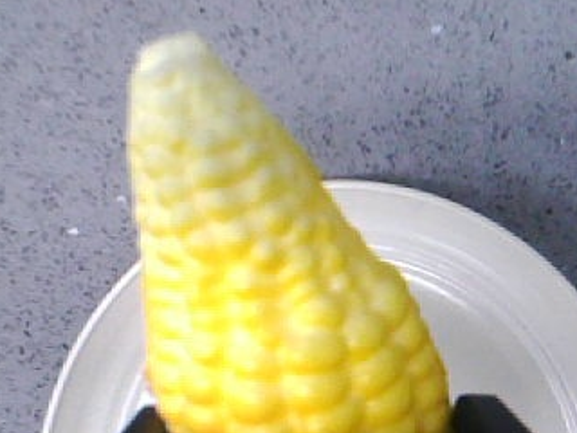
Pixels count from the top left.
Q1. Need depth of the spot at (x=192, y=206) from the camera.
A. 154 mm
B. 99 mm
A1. B.

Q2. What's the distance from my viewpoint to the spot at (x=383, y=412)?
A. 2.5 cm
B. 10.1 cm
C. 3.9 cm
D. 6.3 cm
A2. B.

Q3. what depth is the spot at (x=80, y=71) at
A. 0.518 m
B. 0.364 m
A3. B.

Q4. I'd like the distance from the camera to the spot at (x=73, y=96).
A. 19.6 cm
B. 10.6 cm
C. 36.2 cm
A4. C.

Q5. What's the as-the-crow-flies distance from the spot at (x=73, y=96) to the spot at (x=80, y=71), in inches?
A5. 0.4 in

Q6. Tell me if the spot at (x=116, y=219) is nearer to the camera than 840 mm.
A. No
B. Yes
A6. B.

